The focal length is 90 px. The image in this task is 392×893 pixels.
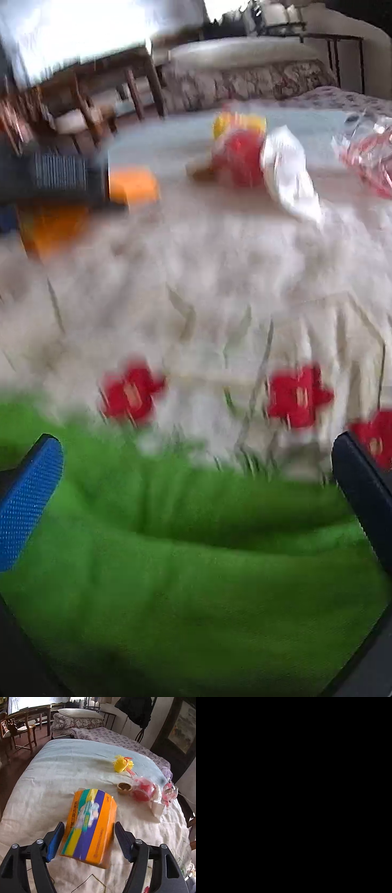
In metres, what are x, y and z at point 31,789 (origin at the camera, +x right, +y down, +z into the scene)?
(-0.122, -0.012, 0.139)

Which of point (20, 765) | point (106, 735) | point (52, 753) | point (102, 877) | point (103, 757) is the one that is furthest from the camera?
point (106, 735)

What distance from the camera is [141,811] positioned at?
0.170 metres

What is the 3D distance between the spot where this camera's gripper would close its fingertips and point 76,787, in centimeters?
7.0

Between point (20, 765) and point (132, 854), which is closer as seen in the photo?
point (132, 854)

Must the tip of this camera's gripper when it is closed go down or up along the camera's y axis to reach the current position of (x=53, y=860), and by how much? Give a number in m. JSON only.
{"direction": "down", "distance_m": 0.042}

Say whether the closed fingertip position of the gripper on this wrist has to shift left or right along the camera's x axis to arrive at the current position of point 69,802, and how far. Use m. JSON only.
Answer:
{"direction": "left", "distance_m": 0.033}

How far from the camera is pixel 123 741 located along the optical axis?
103.1 centimetres

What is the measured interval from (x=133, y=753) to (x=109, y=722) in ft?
5.474

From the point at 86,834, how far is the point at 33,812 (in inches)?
3.82

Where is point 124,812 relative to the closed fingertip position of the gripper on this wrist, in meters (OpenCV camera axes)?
(0.058, -0.010, 0.029)

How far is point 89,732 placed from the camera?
946mm

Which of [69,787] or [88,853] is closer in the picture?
[88,853]

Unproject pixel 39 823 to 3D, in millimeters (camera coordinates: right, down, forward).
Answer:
(-85, 41, 110)

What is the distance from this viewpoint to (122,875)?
0.303 ft

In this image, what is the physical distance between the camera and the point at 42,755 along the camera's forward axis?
20.8cm

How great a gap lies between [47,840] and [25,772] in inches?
7.17

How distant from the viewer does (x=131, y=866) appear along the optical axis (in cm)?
10.2

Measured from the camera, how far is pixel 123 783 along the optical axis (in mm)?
194

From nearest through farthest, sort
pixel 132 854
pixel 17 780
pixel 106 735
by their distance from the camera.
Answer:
pixel 132 854 → pixel 17 780 → pixel 106 735

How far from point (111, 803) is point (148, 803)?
11.7cm

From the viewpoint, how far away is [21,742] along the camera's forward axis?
3.868 feet

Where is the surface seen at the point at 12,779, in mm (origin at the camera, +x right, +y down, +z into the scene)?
(-932, -183, 688)

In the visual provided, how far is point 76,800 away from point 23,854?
0.091 metres

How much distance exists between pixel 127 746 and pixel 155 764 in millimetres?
751

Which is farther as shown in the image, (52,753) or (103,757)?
(103,757)

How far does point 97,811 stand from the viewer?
0.101 metres
